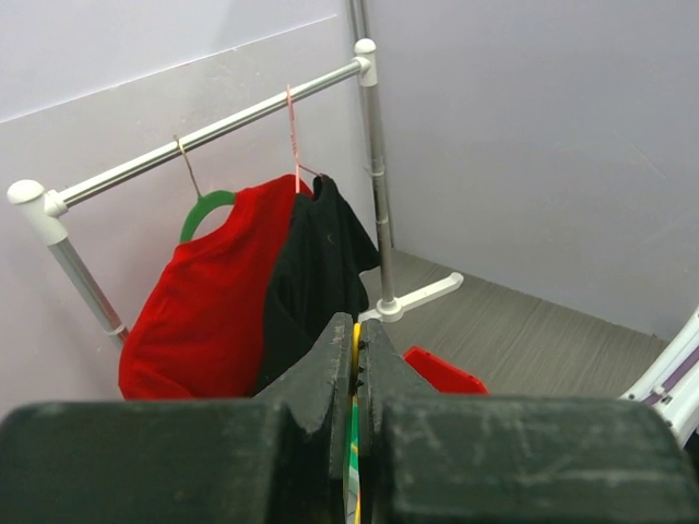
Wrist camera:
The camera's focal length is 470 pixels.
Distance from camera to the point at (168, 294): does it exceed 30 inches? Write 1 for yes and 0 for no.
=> 0
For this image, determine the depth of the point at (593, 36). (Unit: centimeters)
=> Around 71.4 centimeters.
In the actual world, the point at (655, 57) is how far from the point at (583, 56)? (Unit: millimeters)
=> Straight line: 102 millimeters.
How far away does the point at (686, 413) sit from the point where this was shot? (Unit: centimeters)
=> Close to 38.3 centimeters.
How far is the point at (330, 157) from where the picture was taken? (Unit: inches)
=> Looks like 40.7 inches.
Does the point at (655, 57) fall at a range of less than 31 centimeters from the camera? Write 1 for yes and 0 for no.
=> 0
